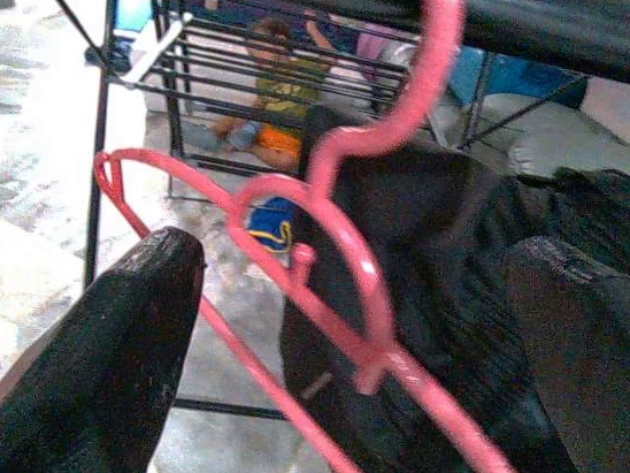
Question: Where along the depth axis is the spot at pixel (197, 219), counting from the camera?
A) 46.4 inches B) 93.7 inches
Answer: A) 46.4 inches

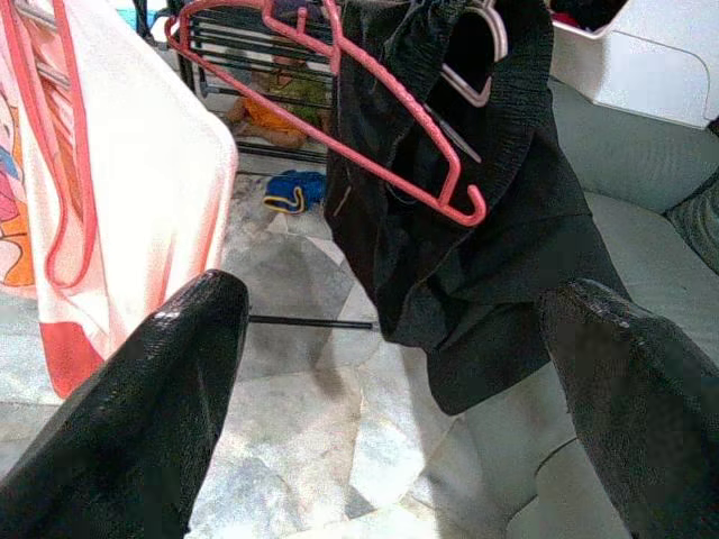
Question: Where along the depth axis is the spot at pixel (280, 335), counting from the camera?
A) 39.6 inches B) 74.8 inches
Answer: A) 39.6 inches

